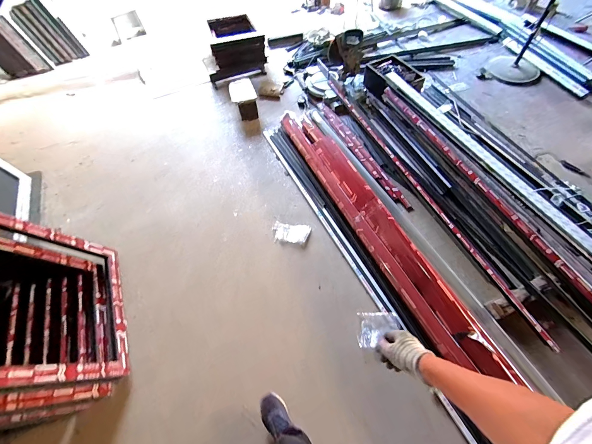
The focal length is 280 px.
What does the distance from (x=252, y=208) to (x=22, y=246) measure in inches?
44.71

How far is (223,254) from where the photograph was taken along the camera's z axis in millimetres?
1744

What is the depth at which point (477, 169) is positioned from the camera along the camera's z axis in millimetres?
1783

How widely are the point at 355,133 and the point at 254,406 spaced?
6.087ft

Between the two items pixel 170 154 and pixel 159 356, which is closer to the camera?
pixel 159 356

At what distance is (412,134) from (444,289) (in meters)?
1.187

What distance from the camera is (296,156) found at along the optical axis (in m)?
2.072

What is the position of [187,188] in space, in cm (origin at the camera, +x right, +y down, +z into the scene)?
(-79.0, -24.6, 206.5)

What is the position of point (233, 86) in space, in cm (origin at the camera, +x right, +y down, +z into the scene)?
(-48.9, -106.7, 224.0)

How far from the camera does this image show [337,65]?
2491 millimetres

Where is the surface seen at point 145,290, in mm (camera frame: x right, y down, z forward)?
(-839, 381, 1588)

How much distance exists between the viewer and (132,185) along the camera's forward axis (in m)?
2.087

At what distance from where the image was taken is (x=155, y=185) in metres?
2.094

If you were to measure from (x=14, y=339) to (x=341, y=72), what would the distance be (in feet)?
9.132

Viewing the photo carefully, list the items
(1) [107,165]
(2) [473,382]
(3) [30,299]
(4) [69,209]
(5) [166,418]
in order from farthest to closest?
(1) [107,165]
(4) [69,209]
(3) [30,299]
(5) [166,418]
(2) [473,382]

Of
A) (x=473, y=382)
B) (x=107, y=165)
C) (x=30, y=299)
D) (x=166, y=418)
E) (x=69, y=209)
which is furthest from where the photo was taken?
(x=107, y=165)

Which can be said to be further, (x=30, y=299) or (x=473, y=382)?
(x=30, y=299)

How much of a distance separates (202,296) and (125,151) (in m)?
1.442

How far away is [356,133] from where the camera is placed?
7.037ft

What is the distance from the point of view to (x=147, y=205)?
2.019 metres

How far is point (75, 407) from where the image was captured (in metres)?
1.275

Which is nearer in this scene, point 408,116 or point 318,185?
point 318,185

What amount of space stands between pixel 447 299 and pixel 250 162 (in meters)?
1.547
